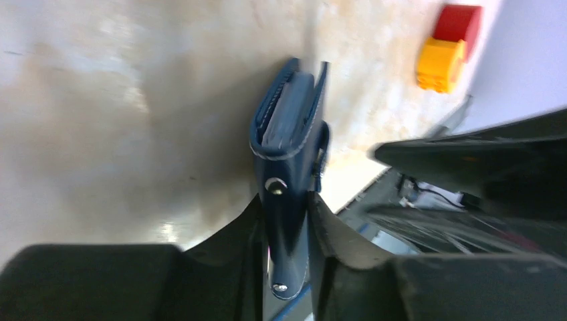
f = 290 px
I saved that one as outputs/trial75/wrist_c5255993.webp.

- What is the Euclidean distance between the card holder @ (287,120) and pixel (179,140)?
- Around 1.7 inches
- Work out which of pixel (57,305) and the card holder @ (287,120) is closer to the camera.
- Pixel (57,305)
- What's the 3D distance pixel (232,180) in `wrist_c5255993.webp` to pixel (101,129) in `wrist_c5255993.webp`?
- Around 2.6 inches
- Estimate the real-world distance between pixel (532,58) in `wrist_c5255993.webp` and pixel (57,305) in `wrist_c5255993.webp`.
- Around 30.5 inches
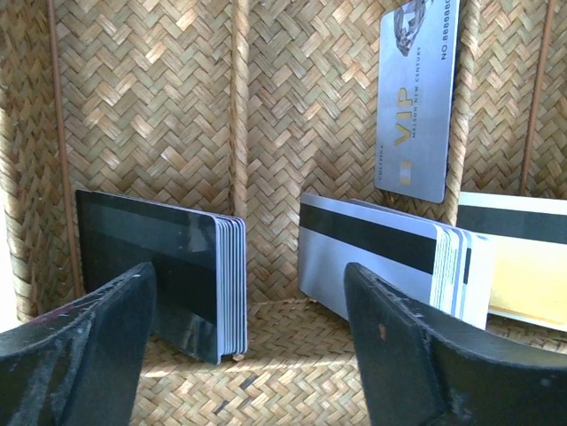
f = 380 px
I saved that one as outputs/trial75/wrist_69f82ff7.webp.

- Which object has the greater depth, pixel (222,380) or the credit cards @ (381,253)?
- Pixel (222,380)
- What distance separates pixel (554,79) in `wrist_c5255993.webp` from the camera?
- Around 22.1 inches
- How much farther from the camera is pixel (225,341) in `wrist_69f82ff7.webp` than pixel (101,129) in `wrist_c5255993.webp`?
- 2.2 inches
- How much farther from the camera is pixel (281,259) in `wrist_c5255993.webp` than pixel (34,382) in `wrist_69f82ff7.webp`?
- 2.6 inches
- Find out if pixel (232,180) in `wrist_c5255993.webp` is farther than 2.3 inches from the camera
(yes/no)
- Yes
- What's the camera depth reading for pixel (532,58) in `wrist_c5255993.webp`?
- Around 22.5 inches
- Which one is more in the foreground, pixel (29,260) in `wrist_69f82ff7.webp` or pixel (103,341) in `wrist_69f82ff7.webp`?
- Pixel (103,341) in `wrist_69f82ff7.webp`
